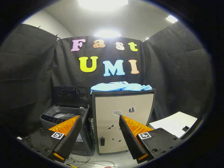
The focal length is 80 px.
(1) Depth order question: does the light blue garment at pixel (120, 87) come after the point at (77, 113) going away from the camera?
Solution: no
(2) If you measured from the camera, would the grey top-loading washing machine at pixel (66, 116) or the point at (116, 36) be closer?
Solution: the grey top-loading washing machine at pixel (66, 116)
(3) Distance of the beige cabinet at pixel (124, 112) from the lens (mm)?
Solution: 411 millimetres
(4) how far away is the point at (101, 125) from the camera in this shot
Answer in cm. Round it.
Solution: 40 centimetres
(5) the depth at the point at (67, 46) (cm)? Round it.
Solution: 107 centimetres
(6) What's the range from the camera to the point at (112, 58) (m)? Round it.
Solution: 1.25 metres
